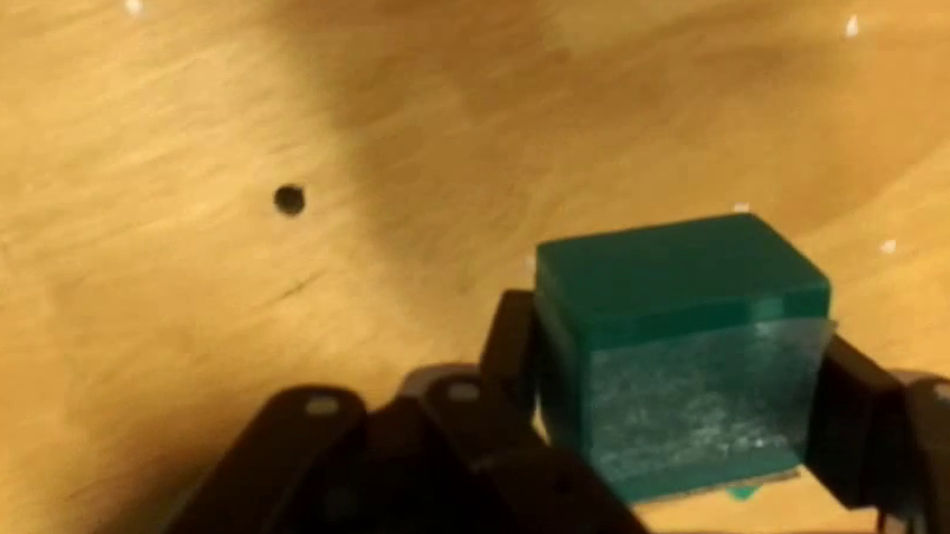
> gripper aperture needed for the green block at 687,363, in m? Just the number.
0.044
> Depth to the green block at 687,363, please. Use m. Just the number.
0.136
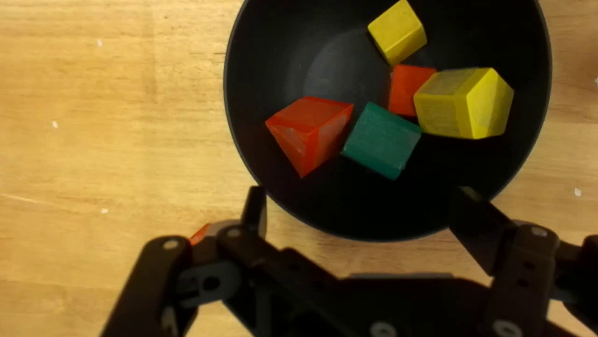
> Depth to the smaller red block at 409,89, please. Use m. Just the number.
0.227
